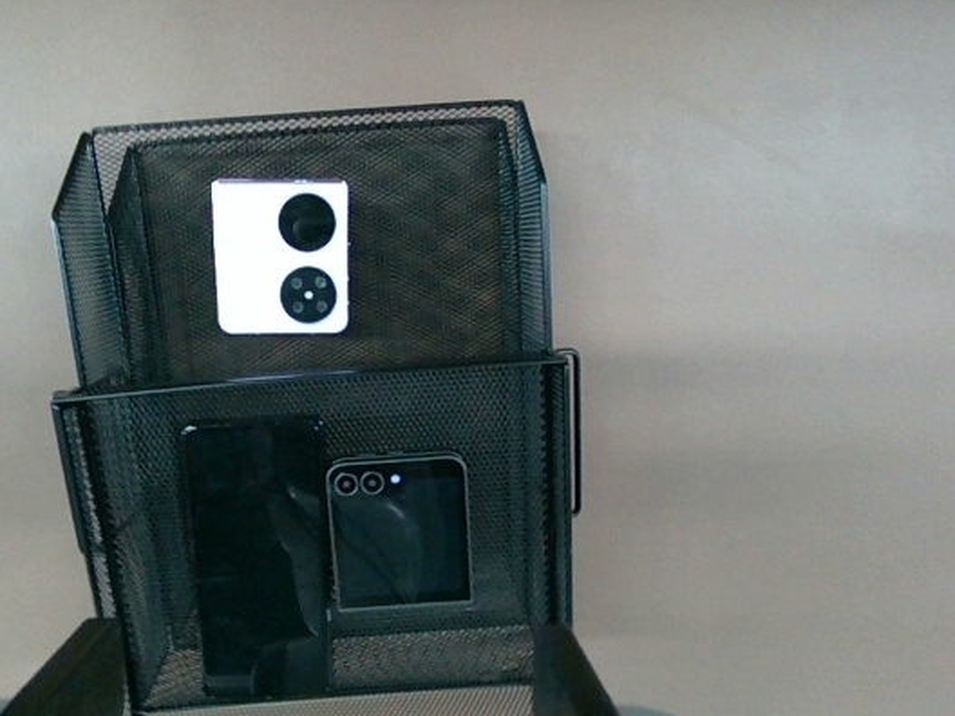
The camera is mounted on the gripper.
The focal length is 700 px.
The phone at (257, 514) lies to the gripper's left.
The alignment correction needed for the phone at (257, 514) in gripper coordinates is 2.0in to the left and 1.2in down.
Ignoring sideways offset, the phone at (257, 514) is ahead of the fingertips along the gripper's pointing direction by 7.8in.
